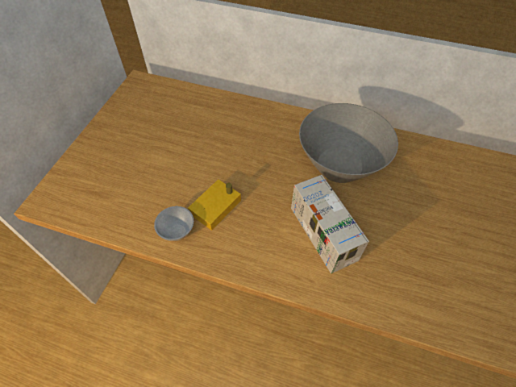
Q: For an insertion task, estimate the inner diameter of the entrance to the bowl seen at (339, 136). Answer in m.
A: 0.24
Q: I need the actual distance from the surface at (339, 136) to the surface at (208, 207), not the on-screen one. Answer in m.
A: 0.41
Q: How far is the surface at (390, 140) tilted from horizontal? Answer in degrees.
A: 66
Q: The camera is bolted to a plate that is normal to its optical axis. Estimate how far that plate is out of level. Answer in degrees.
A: 35
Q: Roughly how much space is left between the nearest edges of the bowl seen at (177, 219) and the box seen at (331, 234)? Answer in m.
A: 0.24
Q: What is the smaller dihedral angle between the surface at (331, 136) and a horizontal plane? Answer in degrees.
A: 59
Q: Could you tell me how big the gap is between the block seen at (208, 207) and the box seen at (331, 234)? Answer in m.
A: 0.13
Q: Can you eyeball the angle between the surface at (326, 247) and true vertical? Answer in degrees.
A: 0
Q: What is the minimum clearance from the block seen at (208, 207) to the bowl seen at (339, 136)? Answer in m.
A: 0.19
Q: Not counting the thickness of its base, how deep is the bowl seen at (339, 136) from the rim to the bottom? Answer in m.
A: 0.11
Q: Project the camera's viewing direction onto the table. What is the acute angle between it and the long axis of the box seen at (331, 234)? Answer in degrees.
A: 25
